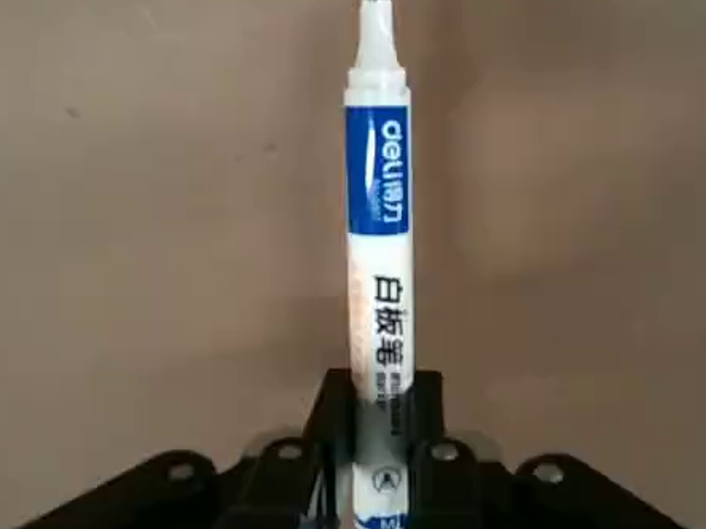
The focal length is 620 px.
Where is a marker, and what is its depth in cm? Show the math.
Position in the image: (378, 171)
Edge pixels: (348, 259), (411, 258)
Apparent size = sqrt((411 - 348)^2 + (259 - 258)^2) = 63 px
Actual size ≈ 1.4 cm
Depth = focal length * actual size / apparent size = 620 * 1.4 / 63 = 13.8 cm
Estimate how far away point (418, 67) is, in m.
0.166
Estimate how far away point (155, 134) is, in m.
0.170
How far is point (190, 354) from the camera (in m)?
0.186
